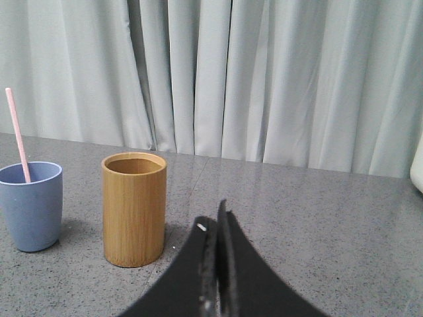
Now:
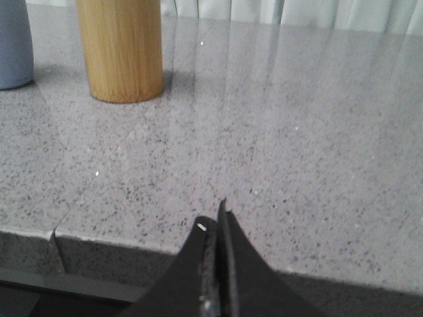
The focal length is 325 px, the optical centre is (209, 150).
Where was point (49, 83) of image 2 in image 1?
[71, 243]
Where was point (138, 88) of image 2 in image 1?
[144, 255]
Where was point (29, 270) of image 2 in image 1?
out of view
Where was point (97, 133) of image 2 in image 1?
[110, 304]
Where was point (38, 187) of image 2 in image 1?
out of view
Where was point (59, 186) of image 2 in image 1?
out of view
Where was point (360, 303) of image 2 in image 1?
out of view
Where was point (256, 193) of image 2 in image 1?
out of view
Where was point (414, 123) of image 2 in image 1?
[365, 288]
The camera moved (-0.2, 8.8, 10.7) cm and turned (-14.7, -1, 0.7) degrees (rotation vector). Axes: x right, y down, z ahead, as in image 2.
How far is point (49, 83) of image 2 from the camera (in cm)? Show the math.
Match in image 1: (71, 243)
Lens distortion: small
Without the rotation = (71, 243) rotated by (14.7, 1, -0.7) degrees = (83, 158)
Parallax in y = 158 - 83 = 75 px
Pixels from centre = 158 - 150 = 8 px
Depth = (focal length * move down - pixels from centre * move ahead) / parallax = (325 * 8.8 - 8 * 10.7) / 75 = (2860 - 85.6) / 75 = 2774.4 / 75 = 37.0 cm
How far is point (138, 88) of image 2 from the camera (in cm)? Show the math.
Match in image 1: (144, 255)
Lens distortion: small
Without the rotation = (144, 255) rotated by (14.7, 1, -0.7) degrees = (154, 169)
Parallax in y = 169 - 88 = 81 px
Pixels from centre = 169 - 150 = 19 px
Depth = (focal length * move down - pixels from centre * move ahead) / parallax = (325 * 8.8 - 19 * 10.7) / 81 = (2860 - 203.3) / 81 = 2656.7 / 81 = 32.8 cm
